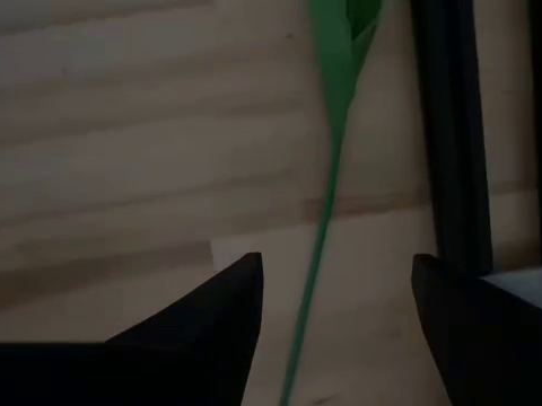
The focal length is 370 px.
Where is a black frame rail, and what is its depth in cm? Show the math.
Location: (456, 124)
Edge pixels: (426, 139), (482, 134)
Apparent span = sqrt((482 - 426)**2 + (139 - 134)**2) = 56 px
Actual span ~ 2.5 cm
Distance from the camera = focal length * actual span / apparent span = 370 * 2.5 / 56 = 16.5 cm
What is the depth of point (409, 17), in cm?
17.5
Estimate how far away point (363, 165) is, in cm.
18.6
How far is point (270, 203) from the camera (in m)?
0.19
